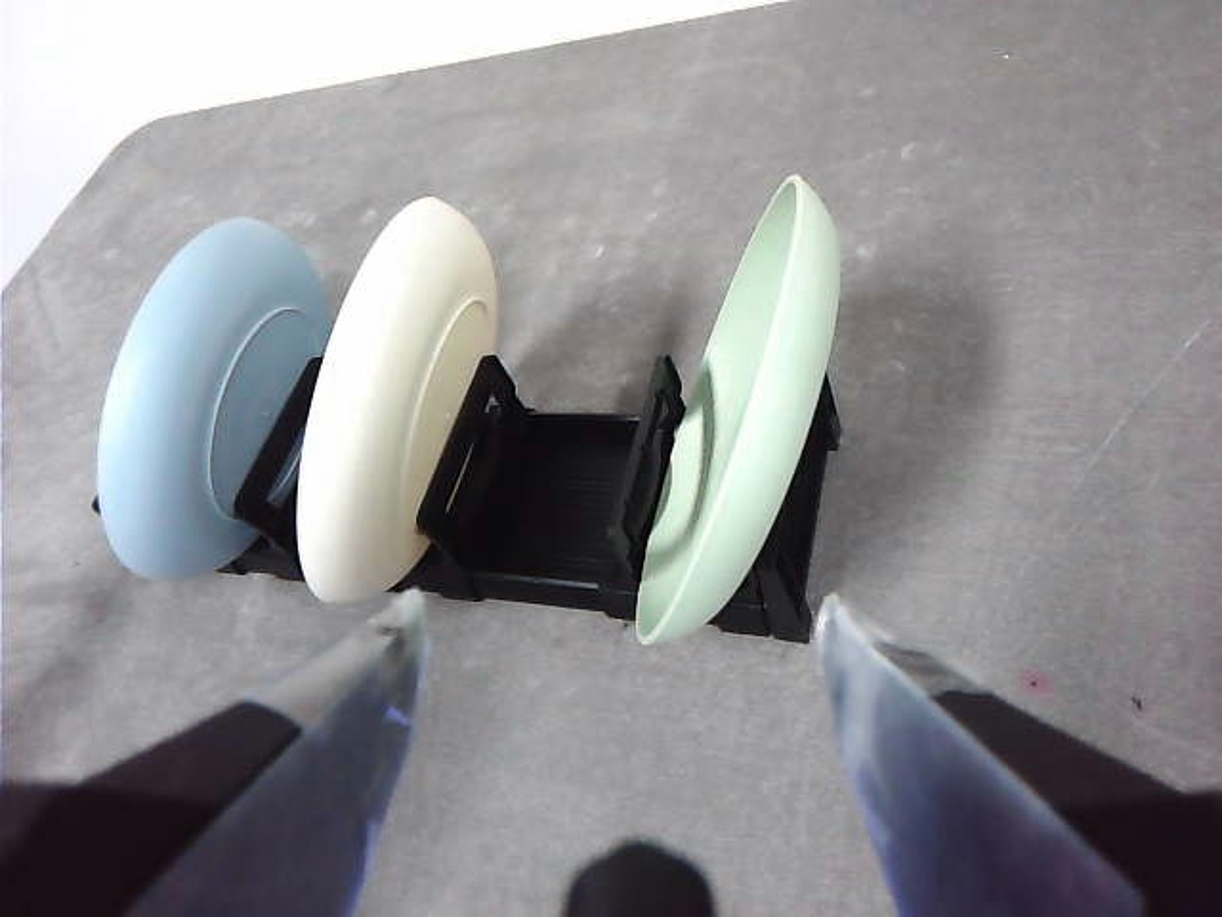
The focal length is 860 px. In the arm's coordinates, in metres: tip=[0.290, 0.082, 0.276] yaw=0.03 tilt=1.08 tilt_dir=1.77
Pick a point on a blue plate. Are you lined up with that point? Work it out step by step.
Blue plate: pixel (226, 329)
Spot straight below the gripper: below the image
Error right in the image ≈ -0.239 m
Error up in the image ≈ 0.251 m
Image right, in the arm's axes = (cos(yaw), sin(yaw)) = (cos(0.03), sin(0.03)) = (1.000, 0.030)
Image up, in the arm's axes = (-sin(yaw), cos(yaw)) = (-0.030, 1.000)
Move = error right × image right + error up × image up = -0.239 × (1.000, 0.030) + 0.251 × (-0.030, 1.000) = (-0.247, 0.244) m
Target = tip + move = (0.290, 0.082) + (-0.247, 0.244) = (0.043, 0.326) m
Distance to move = √((-0.247)² + 0.244²) = 0.347 m
Lined up (within 0.02 m)? 0.347 ≥ 0.02, so no
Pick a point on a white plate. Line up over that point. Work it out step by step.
White plate: pixel (413, 333)
Spot straight below the gripper: below the image
Error right in the image ≈ -0.116 m
Error up in the image ≈ 0.192 m
Image right, in the arm's axes = (cos(yaw), sin(yaw)) = (cos(0.03), sin(0.03)) = (1.000, 0.030)
Image up, in the arm's axes = (-sin(yaw), cos(yaw)) = (-0.030, 1.000)
Move = error right × image right + error up × image up = -0.116 × (1.000, 0.030) + 0.192 × (-0.030, 1.000) = (-0.122, 0.189) m
Target = tip + move = (0.290, 0.082) + (-0.122, 0.189) = (0.168, 0.271) m
Distance to move = √((-0.122)² + 0.189²) = 0.225 m
Lined up before the move (within 0.02 m)? 0.225 ≥ 0.02, so no
